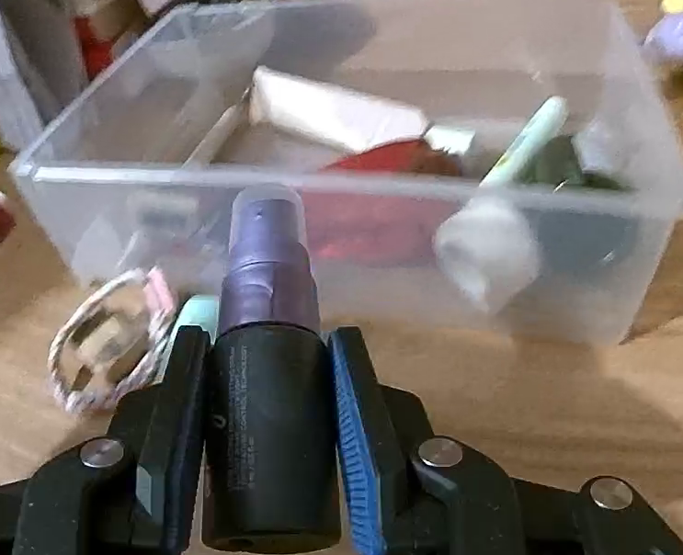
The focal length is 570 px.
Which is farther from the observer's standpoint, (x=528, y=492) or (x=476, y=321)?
(x=476, y=321)

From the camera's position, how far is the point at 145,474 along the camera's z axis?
3.00 inches

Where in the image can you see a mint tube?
[196, 318]

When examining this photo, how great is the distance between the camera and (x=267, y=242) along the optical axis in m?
0.131

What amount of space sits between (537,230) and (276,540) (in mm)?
119

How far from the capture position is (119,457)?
78mm

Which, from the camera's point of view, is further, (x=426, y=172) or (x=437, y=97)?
(x=437, y=97)

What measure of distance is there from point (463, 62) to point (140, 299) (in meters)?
0.207

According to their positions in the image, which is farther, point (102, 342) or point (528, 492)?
point (102, 342)

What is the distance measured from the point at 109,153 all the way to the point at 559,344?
0.739 feet

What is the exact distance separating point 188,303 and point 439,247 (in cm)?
10.9

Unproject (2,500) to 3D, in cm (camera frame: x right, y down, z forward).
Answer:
(-4.9, 3.6, 7.0)

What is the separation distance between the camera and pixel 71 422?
8.33 inches

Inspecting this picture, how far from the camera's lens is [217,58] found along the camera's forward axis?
0.326 m

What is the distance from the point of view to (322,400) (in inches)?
4.29

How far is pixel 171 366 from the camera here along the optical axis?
0.336ft

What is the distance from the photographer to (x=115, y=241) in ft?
0.762

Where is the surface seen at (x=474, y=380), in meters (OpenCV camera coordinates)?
(0.049, 0.039, 0.204)
